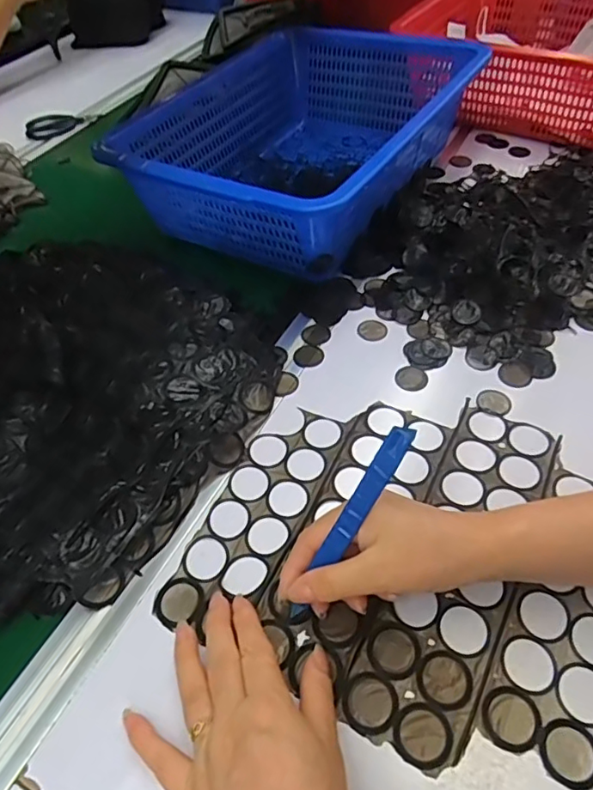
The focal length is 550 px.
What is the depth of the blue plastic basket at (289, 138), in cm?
64.6
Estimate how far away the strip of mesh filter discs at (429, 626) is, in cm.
38.3
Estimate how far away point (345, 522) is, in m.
0.331
